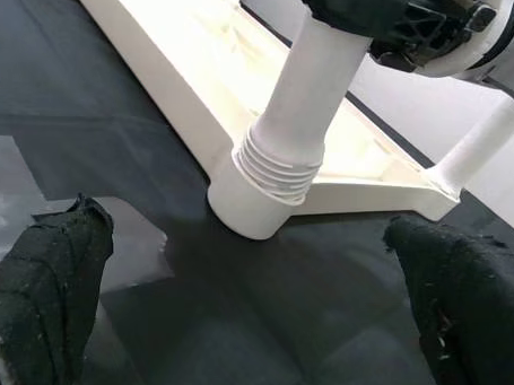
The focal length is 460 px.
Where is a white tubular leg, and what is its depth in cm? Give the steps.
Location: (487, 137)
Opposite edges: (466, 135), (490, 159)
Span in the image = sqrt((490 - 466)^2 + (159 - 135)^2) = 34 px
Real span: about 3.7 cm
Depth = focal length * real span / span in the image = 460 * 3.7 / 34 = 50.1 cm
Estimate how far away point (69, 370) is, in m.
0.076
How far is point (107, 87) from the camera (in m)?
0.352
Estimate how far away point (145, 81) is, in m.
0.381
